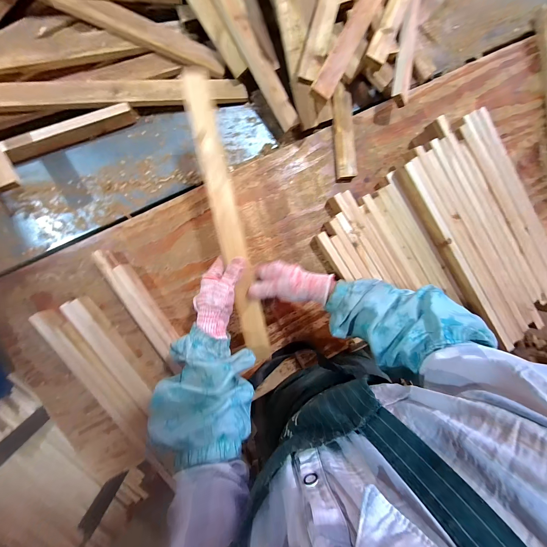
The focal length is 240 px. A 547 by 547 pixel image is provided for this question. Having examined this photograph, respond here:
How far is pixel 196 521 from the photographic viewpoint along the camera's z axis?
0.240 metres

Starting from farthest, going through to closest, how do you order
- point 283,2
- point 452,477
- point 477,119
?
point 477,119, point 283,2, point 452,477

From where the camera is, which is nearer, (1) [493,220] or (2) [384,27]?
(2) [384,27]

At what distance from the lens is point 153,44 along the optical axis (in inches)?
18.61

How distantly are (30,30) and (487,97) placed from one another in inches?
40.04

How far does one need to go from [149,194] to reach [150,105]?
179mm

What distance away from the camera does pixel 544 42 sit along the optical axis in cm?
61.0

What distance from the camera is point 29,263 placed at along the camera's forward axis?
49.5 cm

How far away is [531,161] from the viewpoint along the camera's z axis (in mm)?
618

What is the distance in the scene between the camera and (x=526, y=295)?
0.540 meters

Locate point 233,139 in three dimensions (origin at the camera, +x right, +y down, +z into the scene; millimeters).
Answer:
(-92, -304, 541)

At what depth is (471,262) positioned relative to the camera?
527 millimetres

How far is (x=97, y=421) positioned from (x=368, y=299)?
2.096ft

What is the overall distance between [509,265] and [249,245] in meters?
0.592

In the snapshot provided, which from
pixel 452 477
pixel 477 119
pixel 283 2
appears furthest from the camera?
pixel 477 119

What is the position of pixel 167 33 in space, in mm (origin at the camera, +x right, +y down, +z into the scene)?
(-211, -478, 475)

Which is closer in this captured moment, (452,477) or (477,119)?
(452,477)

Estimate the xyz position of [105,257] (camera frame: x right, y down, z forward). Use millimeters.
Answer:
(-346, -34, 490)

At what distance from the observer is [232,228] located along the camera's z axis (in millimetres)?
404

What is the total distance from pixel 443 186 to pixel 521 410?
0.499m

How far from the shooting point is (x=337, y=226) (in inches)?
21.03

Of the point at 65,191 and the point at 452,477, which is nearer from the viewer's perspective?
the point at 452,477

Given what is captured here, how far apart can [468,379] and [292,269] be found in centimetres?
26.3
